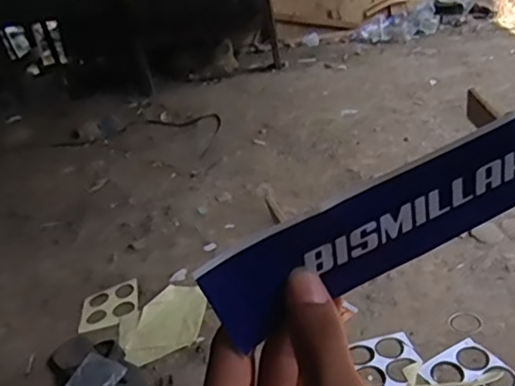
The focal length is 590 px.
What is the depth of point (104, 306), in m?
1.337
